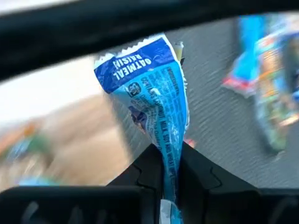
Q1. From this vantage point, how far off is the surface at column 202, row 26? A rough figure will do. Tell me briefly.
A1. Roughly 287 millimetres from the viewpoint.

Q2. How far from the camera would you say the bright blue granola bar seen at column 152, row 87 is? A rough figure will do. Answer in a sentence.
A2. The camera is 75 millimetres from the bright blue granola bar seen at column 152, row 87.

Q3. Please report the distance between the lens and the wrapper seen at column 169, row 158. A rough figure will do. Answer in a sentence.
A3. I'd say 78 millimetres.

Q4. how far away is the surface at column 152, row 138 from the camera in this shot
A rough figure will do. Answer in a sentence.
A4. It's roughly 81 millimetres from the lens.

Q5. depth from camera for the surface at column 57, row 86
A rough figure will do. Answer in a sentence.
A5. The surface at column 57, row 86 sits about 183 millimetres away.

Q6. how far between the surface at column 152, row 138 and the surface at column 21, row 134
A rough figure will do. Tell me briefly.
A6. 135 millimetres

